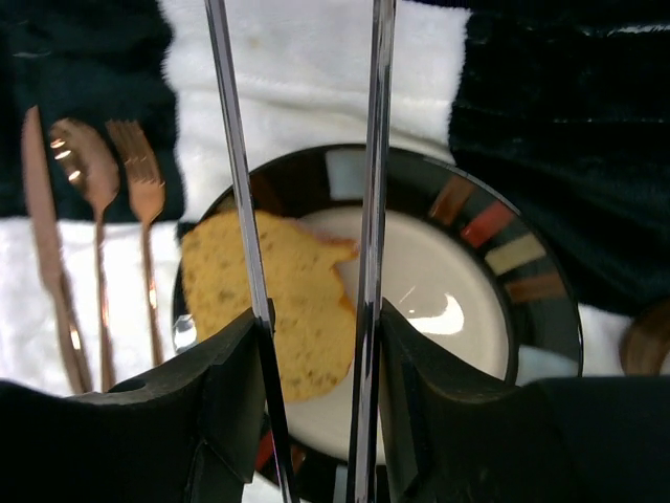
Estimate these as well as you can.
sensor-to-spot at pixel (x=10, y=183) distance: 26.7 cm
farther object (the spot at pixel (x=406, y=436) | the spot at pixel (x=558, y=231)): the spot at pixel (x=558, y=231)
the spot at pixel (x=188, y=280) vs the spot at pixel (x=181, y=234) farther: the spot at pixel (x=181, y=234)
distance the spot at pixel (x=183, y=151) to the spot at pixel (x=188, y=280): 7.9 cm
the spot at pixel (x=224, y=209) observed depth: 22.0 cm
the spot at pixel (x=183, y=151) distance to camera: 23.9 cm
